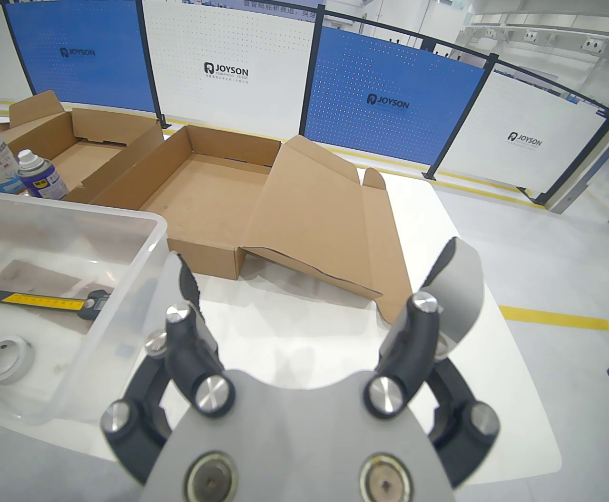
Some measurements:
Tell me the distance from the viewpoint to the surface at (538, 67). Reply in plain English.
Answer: Around 7.1 ft.
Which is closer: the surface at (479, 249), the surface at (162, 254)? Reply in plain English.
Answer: Looks like the surface at (162, 254).
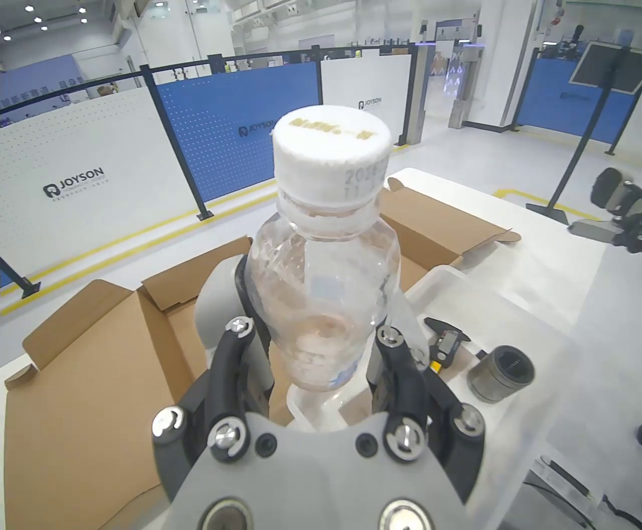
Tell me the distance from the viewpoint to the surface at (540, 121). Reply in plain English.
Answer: Around 10.4 ft.
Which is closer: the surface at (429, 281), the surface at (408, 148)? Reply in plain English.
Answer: Looks like the surface at (429, 281).
